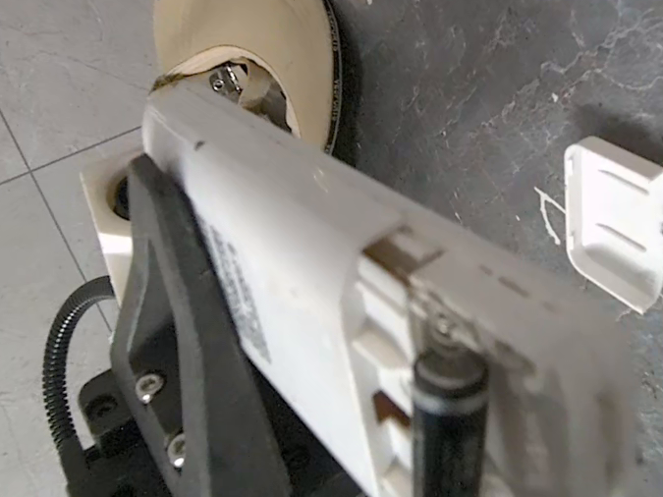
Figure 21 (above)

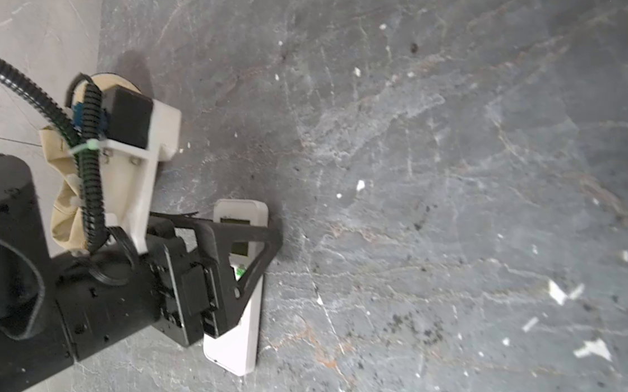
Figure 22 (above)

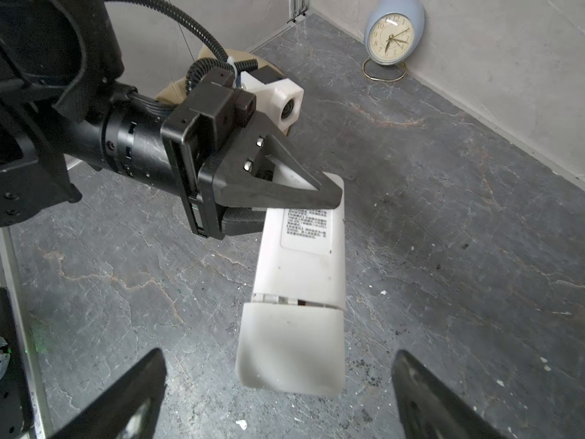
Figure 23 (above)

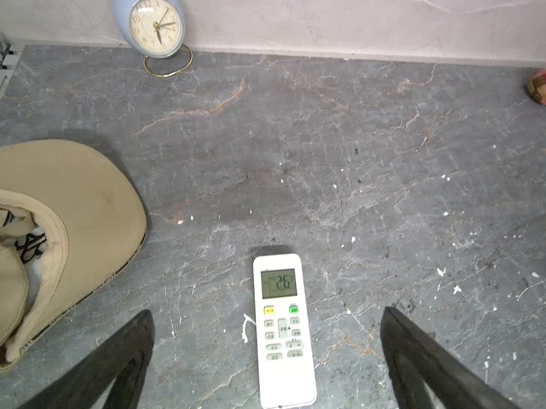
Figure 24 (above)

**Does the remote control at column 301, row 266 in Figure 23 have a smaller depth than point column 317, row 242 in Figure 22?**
yes

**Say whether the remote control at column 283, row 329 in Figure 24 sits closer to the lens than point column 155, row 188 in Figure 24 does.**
yes

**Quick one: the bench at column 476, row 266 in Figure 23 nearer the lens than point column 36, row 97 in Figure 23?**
no

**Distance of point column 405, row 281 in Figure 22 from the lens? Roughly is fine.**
~0.23 m

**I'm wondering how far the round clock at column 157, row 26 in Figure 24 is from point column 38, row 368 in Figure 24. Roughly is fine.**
~0.39 m

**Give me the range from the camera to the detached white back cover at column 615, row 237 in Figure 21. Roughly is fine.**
~0.23 m

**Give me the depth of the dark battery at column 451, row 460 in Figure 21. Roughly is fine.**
~0.08 m

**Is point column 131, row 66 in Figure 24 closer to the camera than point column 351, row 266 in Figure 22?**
no

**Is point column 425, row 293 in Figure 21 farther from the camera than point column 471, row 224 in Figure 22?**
no

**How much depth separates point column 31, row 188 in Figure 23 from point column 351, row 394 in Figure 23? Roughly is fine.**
~0.14 m

